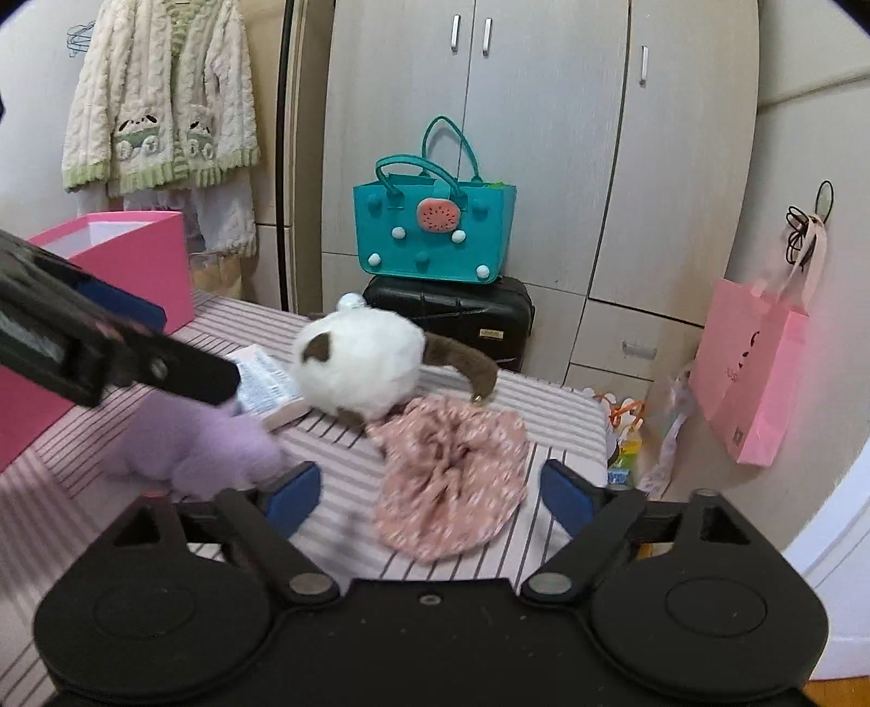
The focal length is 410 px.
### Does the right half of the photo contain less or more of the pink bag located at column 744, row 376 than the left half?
more

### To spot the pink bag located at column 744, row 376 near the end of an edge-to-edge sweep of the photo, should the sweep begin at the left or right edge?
left

